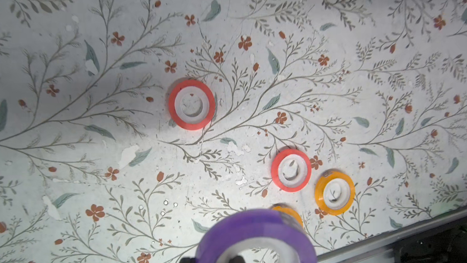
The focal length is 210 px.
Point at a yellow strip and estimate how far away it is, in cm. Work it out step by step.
Location: (329, 176)
Edge pixels: (327, 212), (342, 173)
Size in the image = sqrt((342 - 327)^2 + (212 - 173)^2) = 42 px
Physical size: about 5.4 cm
Distance from the camera = focal length * physical size / size in the image = 210 * 5.4 / 42 = 27.0 cm
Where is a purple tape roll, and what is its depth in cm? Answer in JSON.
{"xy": [259, 227], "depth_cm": 8.1}
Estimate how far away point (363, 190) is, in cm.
29.0
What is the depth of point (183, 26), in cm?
24.0
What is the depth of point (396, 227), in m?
0.308
